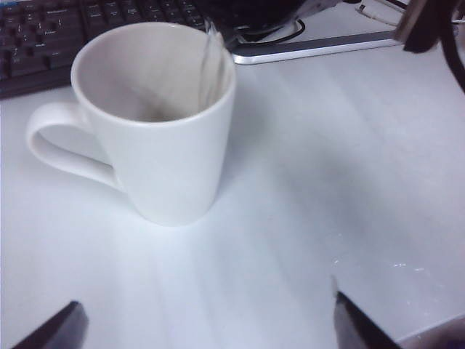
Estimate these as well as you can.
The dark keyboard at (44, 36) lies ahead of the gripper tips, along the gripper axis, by 11.4 inches.
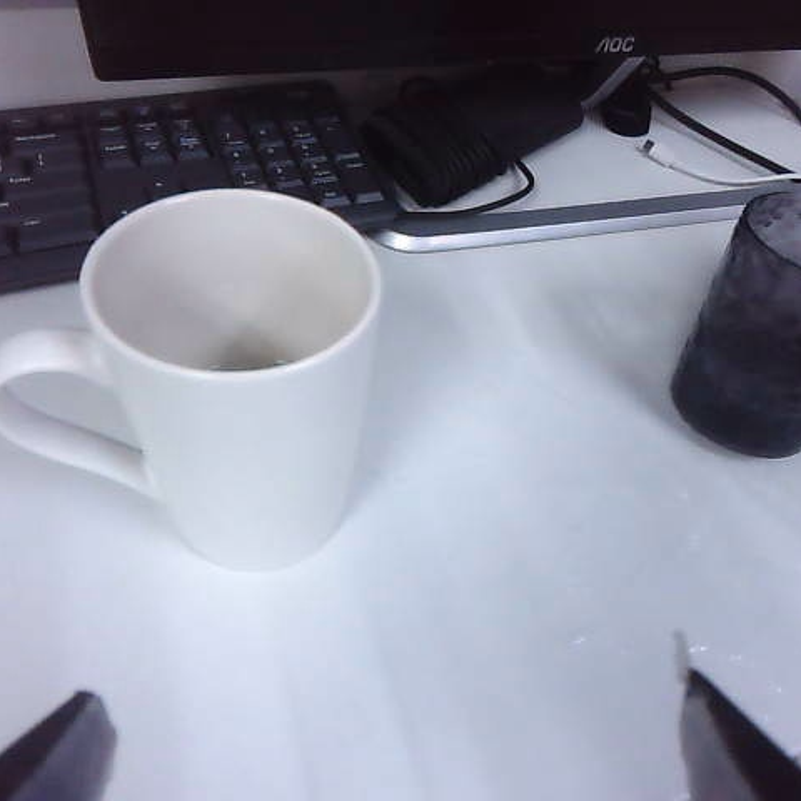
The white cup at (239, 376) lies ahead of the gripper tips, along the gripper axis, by 4.5 inches.
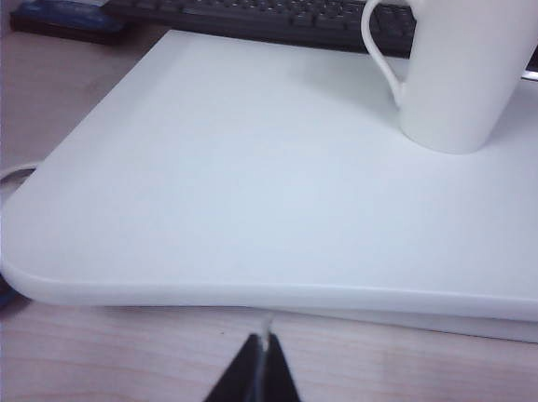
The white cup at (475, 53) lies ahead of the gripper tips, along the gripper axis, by 8.2 inches.
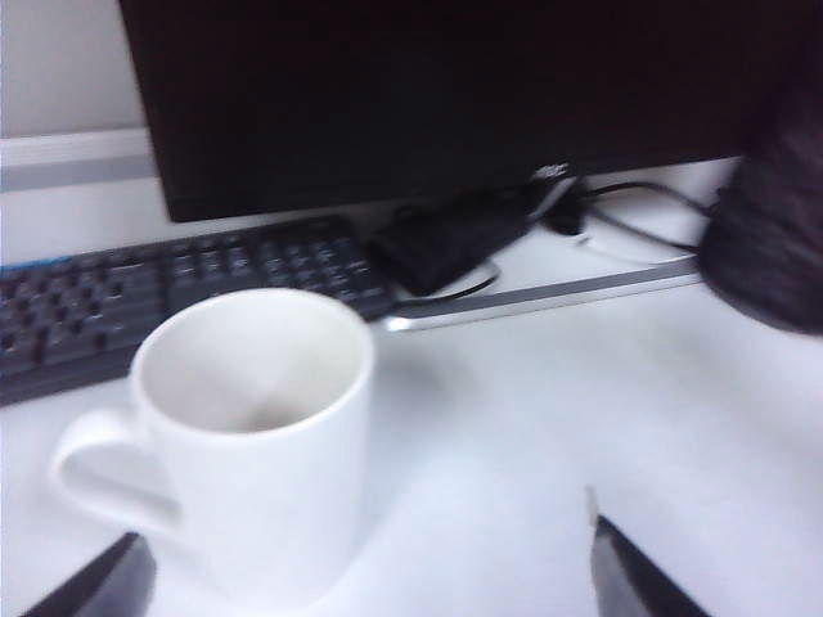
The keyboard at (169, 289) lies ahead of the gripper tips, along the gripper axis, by 11.6 inches.
